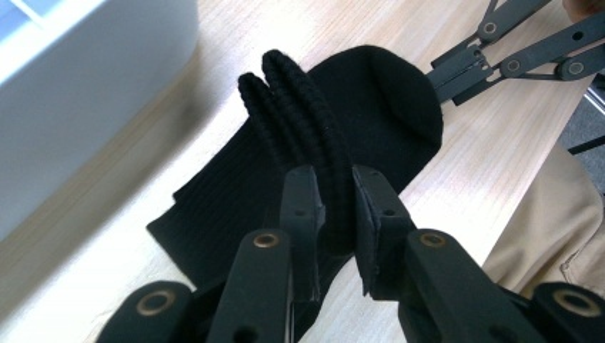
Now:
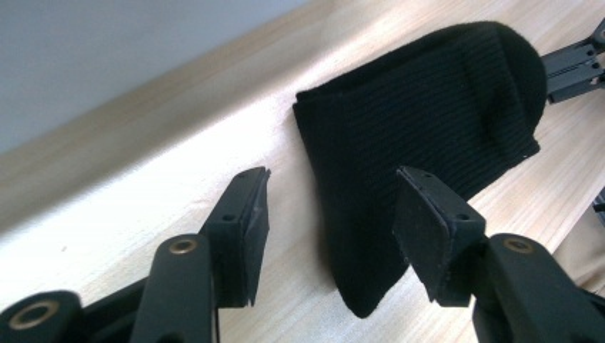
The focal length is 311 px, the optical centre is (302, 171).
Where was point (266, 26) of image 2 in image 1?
[130, 124]
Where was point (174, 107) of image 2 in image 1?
[58, 235]
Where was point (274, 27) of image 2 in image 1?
[139, 122]
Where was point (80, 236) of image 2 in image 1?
out of view
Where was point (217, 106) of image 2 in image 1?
[100, 220]
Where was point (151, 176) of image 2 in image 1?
[52, 305]
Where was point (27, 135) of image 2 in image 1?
out of view
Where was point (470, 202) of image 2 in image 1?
hidden
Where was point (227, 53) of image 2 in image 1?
[97, 165]
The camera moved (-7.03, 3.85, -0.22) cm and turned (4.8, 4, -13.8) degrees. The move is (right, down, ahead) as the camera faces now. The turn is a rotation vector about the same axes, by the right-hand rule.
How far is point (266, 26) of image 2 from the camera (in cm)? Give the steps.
In image 1: (130, 124)
Lens distortion: small
With the camera's turn undone = (130, 124) rotated by (-4.8, -4, 13.8) degrees = (117, 106)
Shift in x = 117 − 266 = -149 px
Pixels from centre = 117 − 302 = -185 px
Depth = (focal length × move right − pixels from centre × move ahead) ÷ shift = (311 × (-7.03) − (-185) × (-0.22)) ÷ (-149) = (-2186.33 − 40.7) ÷ (-149) = -2227.03 ÷ (-149) = 14.9 cm
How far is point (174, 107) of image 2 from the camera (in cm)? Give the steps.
In image 1: (58, 235)
Lens distortion: small
With the camera's turn undone = (58, 235) rotated by (-4.8, -4, 13.8) degrees = (5, 199)
Shift in x = 5 − 174 = -169 px
Pixels from centre = 5 − 302 = -297 px
Depth = (focal length × move right − pixels from centre × move ahead) ÷ shift = (311 × (-7.03) − (-297) × (-0.22)) ÷ (-169) = (-2186.33 − 65.34) ÷ (-169) = -2251.67 ÷ (-169) = 13.3 cm
